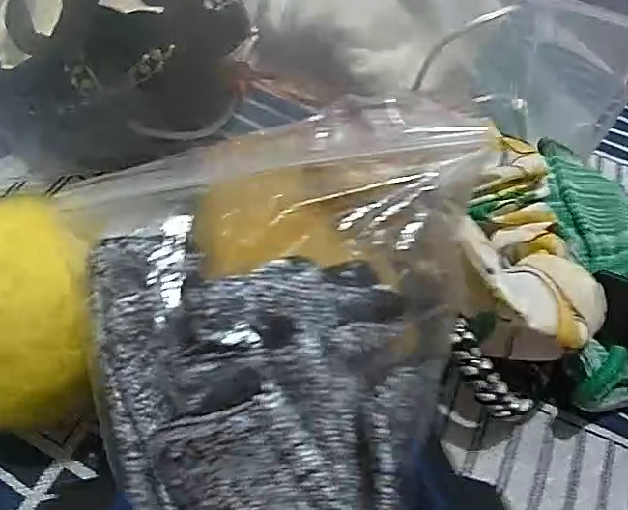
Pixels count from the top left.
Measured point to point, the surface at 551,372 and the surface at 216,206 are 10.2 cm apart.
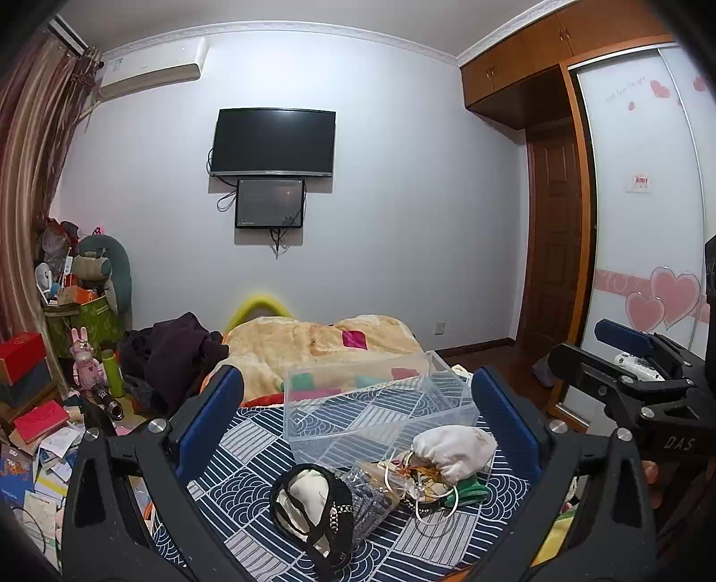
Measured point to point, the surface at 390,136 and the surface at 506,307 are 171.6 cm apart.
